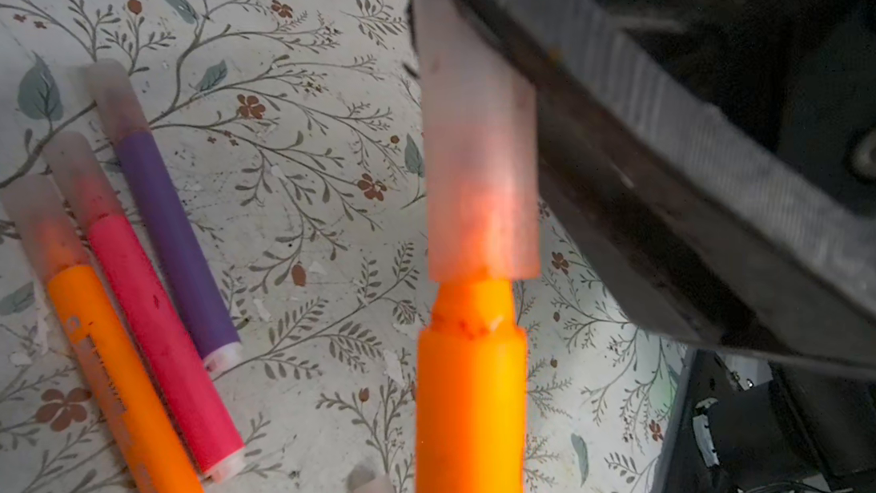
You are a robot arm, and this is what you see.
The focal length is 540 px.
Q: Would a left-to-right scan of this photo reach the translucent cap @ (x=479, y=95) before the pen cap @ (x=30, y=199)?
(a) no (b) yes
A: a
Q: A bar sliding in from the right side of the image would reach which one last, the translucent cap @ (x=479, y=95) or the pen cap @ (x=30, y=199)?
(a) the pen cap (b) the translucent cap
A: a
